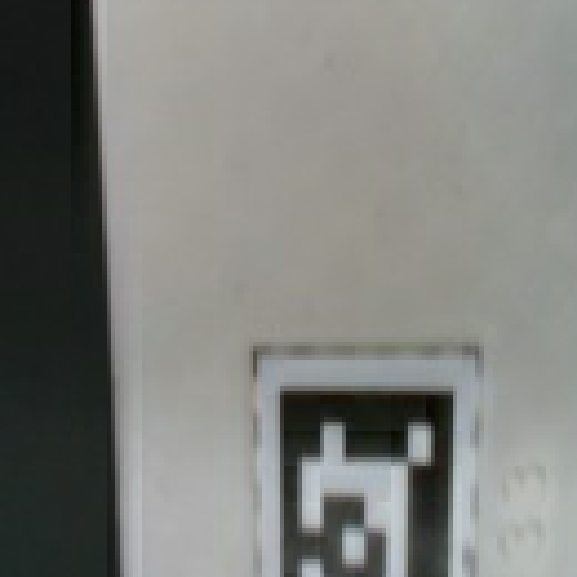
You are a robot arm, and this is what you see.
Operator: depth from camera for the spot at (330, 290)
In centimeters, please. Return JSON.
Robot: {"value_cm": 7.6}
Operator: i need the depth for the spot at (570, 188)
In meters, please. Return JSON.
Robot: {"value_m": 0.074}
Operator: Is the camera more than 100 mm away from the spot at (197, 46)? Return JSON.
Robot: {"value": false}
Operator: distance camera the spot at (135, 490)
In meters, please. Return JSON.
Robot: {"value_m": 0.081}
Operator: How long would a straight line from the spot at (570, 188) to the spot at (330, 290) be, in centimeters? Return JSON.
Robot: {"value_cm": 2.6}
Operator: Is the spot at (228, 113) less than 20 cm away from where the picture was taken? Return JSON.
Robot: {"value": true}
